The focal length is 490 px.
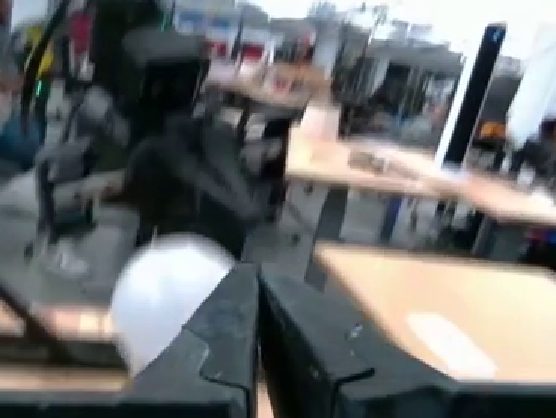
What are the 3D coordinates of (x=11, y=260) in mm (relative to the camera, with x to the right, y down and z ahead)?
(-1327, 257, 2247)

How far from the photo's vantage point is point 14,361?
2.238 ft

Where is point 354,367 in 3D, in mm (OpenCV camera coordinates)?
(9, 20, 63)

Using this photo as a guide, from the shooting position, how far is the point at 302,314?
7.7 cm

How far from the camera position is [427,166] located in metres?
2.97

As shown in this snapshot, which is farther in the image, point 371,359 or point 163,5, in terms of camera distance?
point 163,5

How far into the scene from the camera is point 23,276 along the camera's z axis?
2130 mm

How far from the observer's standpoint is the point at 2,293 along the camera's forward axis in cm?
64.0

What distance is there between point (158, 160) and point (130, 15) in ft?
0.36

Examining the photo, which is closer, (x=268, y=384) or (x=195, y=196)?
(x=268, y=384)

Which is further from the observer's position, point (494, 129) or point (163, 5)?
point (494, 129)

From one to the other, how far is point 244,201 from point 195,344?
210mm

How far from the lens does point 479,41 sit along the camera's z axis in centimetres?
274.2

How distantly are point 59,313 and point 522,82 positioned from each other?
3780 millimetres

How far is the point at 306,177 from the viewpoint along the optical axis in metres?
1.98

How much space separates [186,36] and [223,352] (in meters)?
0.28

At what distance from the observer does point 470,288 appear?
1254mm
